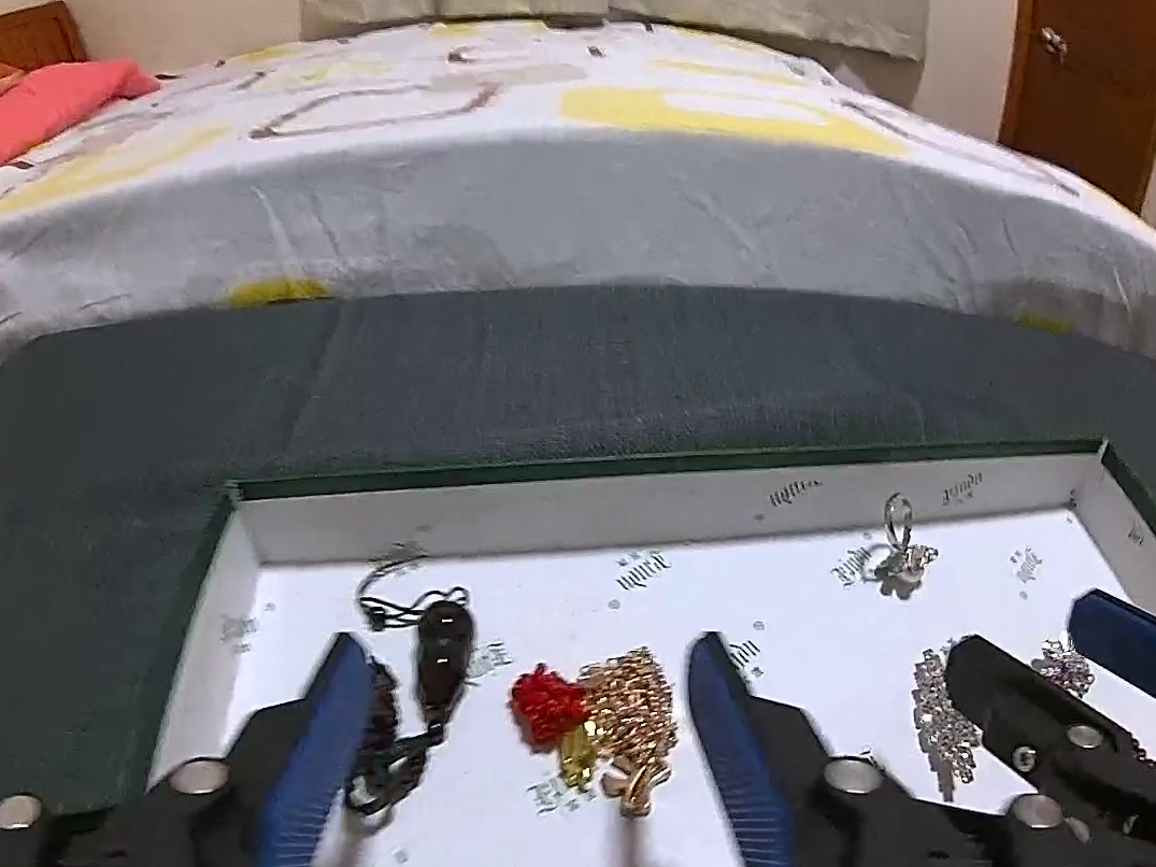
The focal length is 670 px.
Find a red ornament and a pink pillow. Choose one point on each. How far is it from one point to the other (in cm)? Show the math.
Red ornament: at (550, 702), depth ≈ 16.0 cm
Pink pillow: at (47, 96), depth ≈ 86.7 cm
Gap in the image plane ≈ 124.6 cm
Depth gap = 86.7 - 16.0 = 70.7 cm
Total distance = sqrt(gap in the image plane^2 + depth gap^2) = sqrt(124.6^2 + 70.7^2) = 143.3 cm
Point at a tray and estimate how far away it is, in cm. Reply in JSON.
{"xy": [580, 562], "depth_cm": 20.4}
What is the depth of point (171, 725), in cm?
13.7
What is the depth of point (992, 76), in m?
1.354
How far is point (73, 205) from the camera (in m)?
0.395
